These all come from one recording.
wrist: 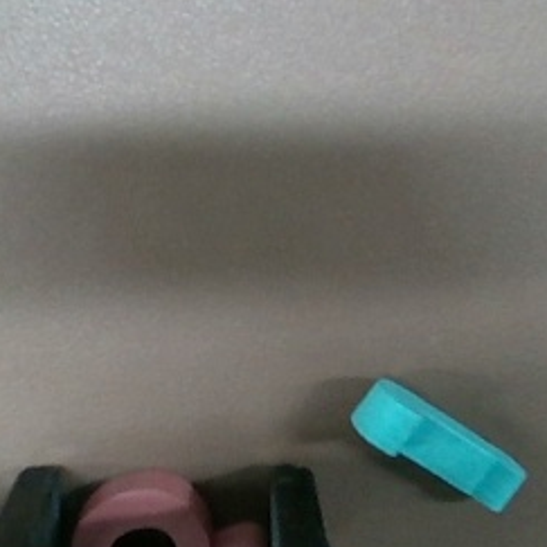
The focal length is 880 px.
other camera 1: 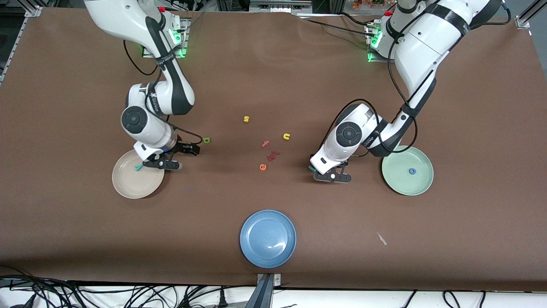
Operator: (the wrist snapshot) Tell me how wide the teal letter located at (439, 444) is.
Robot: 1.0 cm
